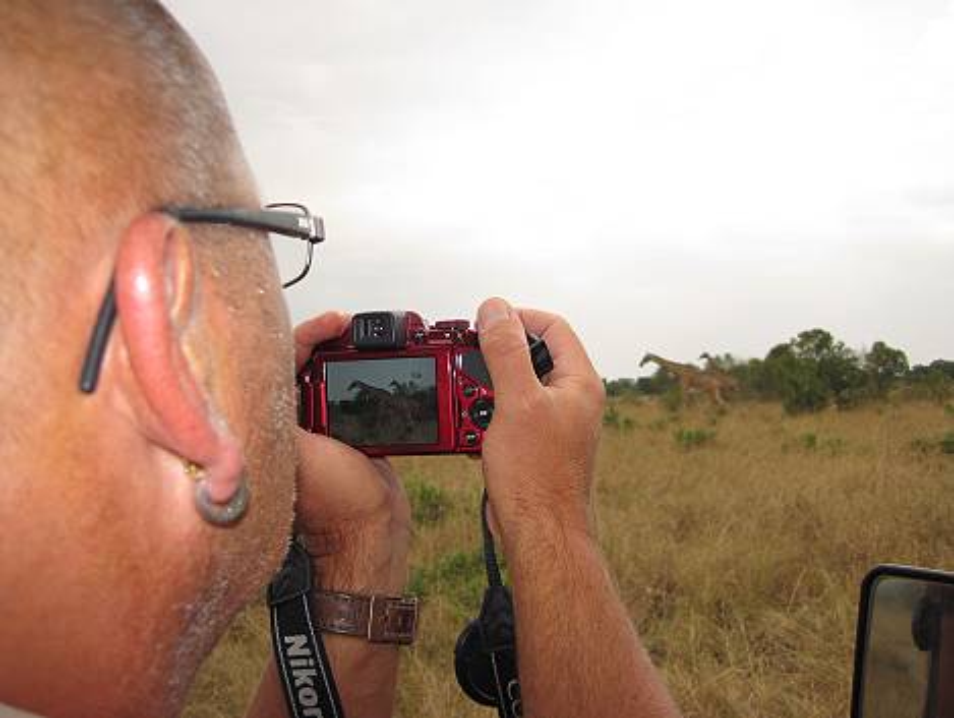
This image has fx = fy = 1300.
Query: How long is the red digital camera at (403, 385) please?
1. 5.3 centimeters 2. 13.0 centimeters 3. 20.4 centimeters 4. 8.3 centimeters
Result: 2
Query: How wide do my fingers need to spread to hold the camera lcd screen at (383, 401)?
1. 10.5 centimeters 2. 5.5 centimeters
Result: 2
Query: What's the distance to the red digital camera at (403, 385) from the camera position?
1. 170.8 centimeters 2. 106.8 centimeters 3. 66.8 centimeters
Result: 3
